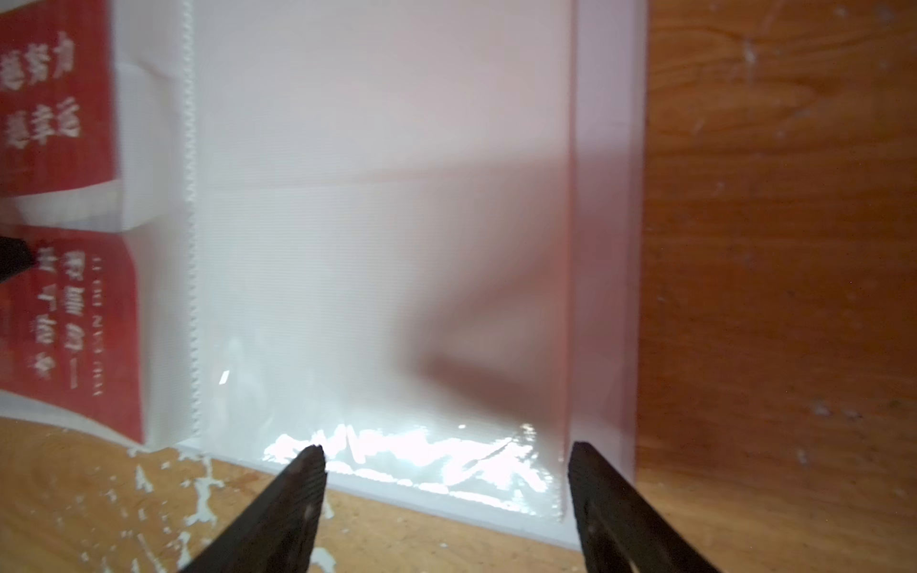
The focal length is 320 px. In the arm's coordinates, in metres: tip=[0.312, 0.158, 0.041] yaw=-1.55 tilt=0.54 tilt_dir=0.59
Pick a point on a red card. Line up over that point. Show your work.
Red card: at (74, 349)
Going straight down, the gripper lands at: (477, 418)
Offset right in the picture ≈ -0.199 m
Offset up in the picture ≈ 0.017 m
Picture right, in the arm's axes = (cos(yaw), sin(yaw)) = (cos(-1.55), sin(-1.55)) = (0.021, -1.000)
Picture up, in the arm's axes = (-sin(yaw), cos(yaw)) = (1.000, 0.021)
Move = offset right * picture right + offset up * picture up = -0.199 * (0.021, -1.000) + 0.017 * (1.000, 0.021) = (0.013, 0.199) m
New position = tip + move = (0.312, 0.158) + (0.013, 0.199) = (0.325, 0.357) m
Distance to move = sqrt(0.013^2 + 0.199^2) = 0.199 m
Already lined up (within 0.02 m)? 0.199 >= 0.02, so no
